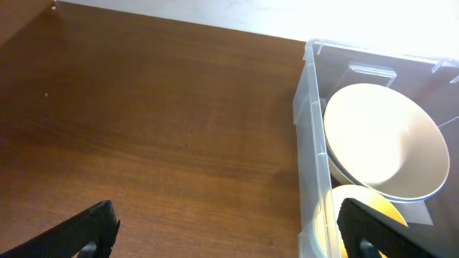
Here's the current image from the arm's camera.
Horizontally, the white bowl located at <386, 143> is offset from the gripper to the right.
Projected onto the approach axis, the distance from the fingertips to the white bowl located at <386, 143> comes to 29.7 cm.
